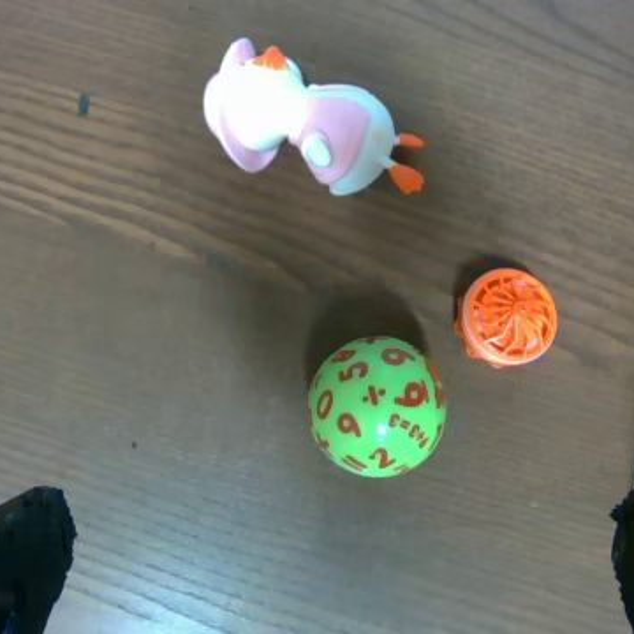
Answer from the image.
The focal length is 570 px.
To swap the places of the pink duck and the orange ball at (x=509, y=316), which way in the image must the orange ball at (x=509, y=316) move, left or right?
left
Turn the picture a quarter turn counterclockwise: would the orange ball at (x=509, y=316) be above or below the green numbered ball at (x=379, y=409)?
above
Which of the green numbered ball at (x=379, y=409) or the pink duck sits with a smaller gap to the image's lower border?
the green numbered ball
